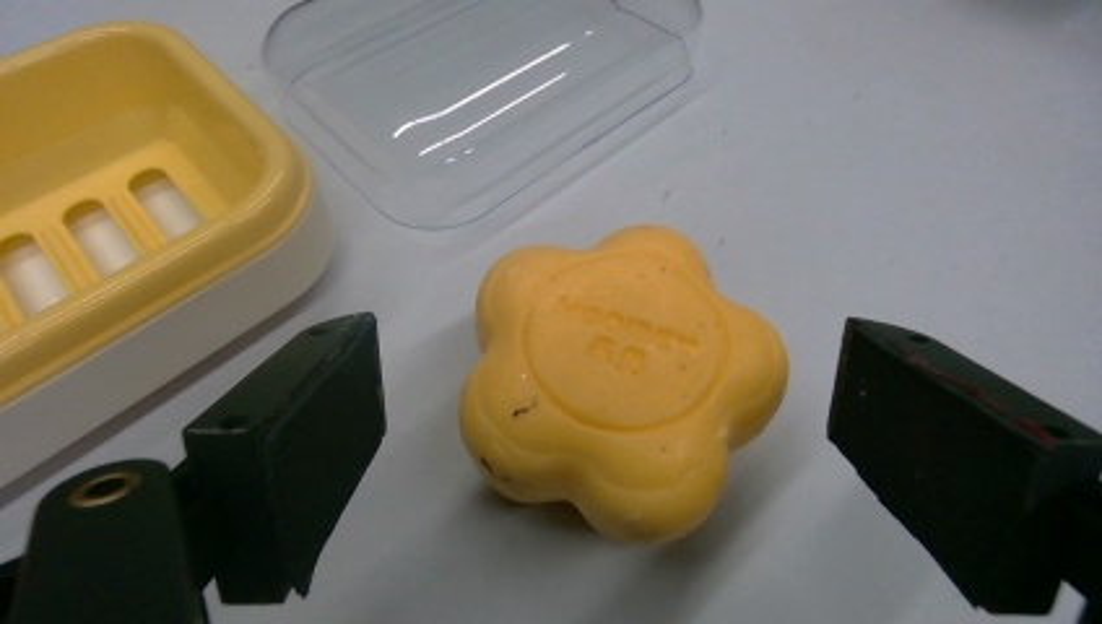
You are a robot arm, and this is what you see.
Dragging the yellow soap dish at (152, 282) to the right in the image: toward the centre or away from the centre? toward the centre
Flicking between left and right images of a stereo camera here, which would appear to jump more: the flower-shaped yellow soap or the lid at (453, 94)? the flower-shaped yellow soap
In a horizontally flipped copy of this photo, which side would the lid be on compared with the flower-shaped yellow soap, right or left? right
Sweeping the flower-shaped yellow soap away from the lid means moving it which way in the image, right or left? right
